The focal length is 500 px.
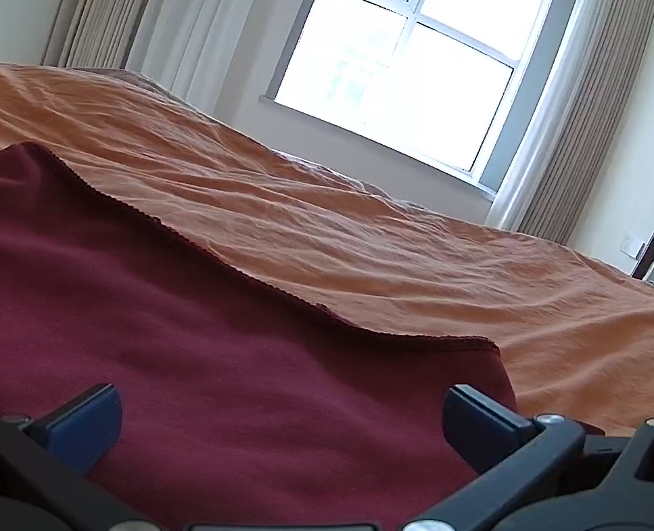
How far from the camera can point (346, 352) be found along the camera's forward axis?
0.310 metres

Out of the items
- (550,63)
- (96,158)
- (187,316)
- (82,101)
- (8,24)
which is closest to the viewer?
(187,316)

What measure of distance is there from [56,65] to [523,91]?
2.978 meters

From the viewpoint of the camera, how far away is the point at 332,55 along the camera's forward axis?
3.181 m

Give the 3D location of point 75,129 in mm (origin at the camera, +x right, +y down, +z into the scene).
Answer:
(-301, -167, 539)

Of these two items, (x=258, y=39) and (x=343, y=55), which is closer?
(x=258, y=39)

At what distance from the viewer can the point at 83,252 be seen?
268 millimetres

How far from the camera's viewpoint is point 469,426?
122 mm

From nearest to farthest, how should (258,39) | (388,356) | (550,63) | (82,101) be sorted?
(388,356)
(82,101)
(258,39)
(550,63)

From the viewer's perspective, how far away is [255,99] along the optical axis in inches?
105.52

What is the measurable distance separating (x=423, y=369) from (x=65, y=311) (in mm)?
217

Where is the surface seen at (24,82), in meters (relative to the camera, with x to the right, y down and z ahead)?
(-0.428, -0.266, 0.592)

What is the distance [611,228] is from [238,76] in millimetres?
2167

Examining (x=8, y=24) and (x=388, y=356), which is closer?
(x=388, y=356)

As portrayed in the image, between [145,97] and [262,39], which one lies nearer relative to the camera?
[145,97]

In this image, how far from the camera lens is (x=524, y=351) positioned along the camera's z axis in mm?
453

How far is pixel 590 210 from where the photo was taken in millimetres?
2568

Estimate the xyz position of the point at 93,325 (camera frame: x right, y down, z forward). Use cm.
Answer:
(-11.3, 2.9, 22.5)

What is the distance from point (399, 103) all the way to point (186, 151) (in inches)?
114.18

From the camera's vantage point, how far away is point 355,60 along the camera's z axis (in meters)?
3.203

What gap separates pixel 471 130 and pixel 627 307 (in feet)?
9.683

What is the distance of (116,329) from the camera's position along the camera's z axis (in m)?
0.232

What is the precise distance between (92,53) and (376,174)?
177.5 cm
